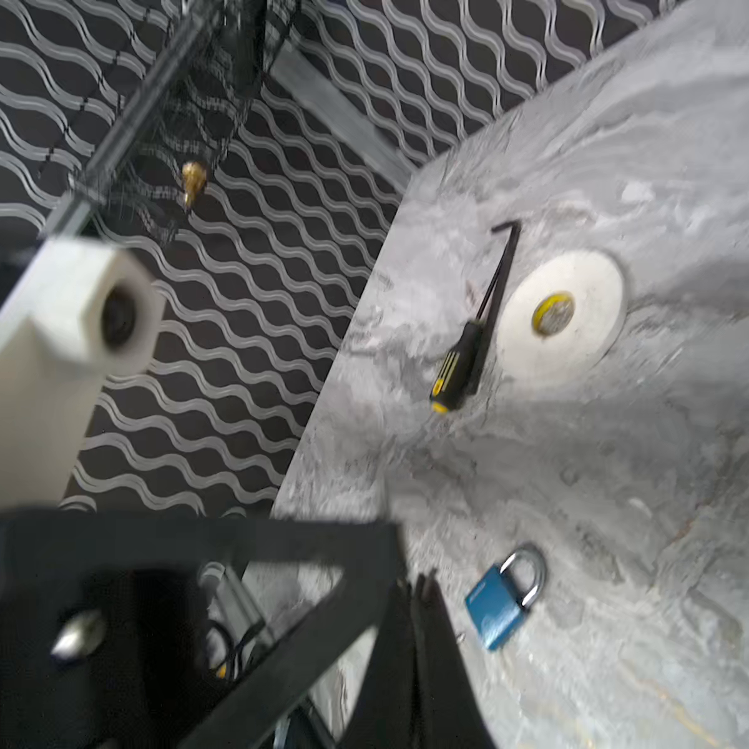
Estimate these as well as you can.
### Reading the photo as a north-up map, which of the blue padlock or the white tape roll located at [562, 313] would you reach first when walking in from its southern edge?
The blue padlock

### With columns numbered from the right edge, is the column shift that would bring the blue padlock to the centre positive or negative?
Positive

